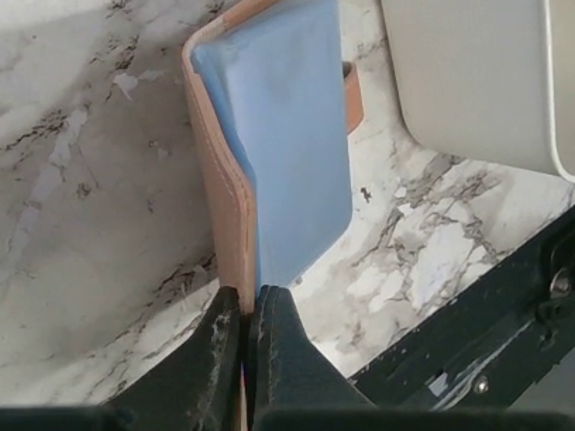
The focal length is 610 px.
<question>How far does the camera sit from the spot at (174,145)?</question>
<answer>Maybe 21.9 cm.</answer>
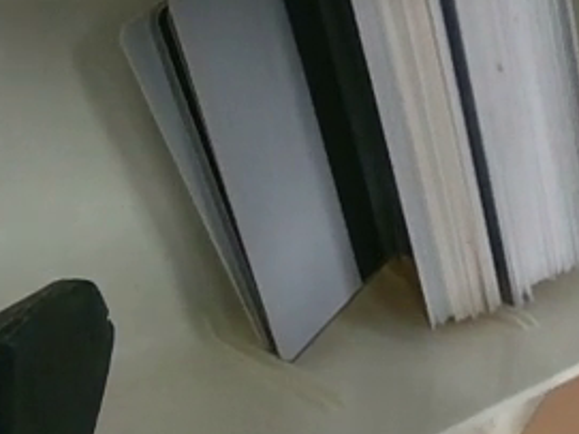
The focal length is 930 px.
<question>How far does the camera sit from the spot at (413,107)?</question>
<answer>Maybe 19.8 cm.</answer>
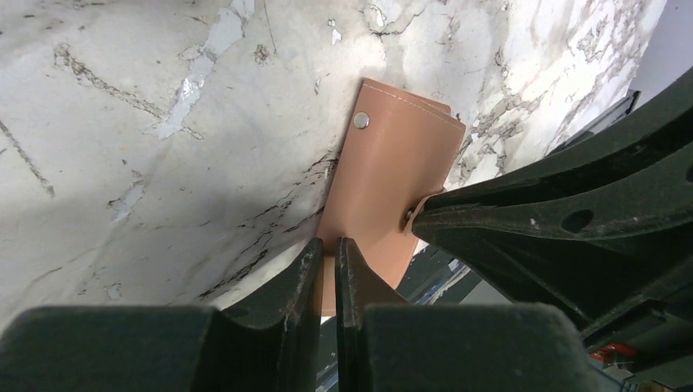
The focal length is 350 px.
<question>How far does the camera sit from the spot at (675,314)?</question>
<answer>Maybe 9.7 cm.</answer>
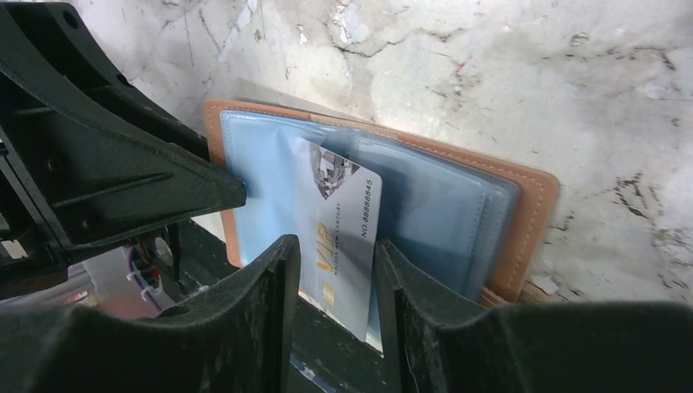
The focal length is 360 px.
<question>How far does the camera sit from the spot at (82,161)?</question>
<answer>Maybe 15.4 cm.</answer>
